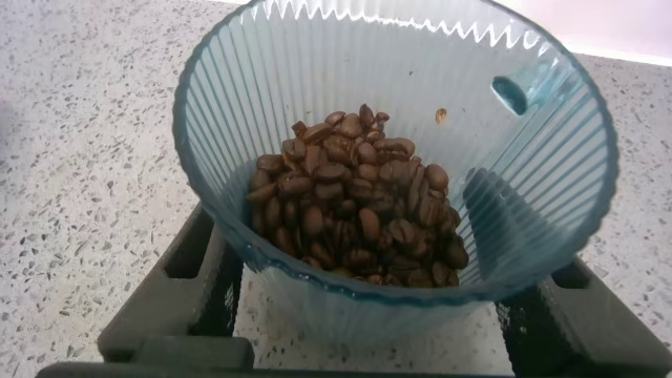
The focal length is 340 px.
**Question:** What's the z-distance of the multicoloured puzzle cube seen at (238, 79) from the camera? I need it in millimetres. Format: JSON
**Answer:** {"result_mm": null}

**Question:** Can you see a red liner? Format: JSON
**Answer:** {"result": false}

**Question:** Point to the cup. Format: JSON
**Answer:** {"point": [394, 158]}

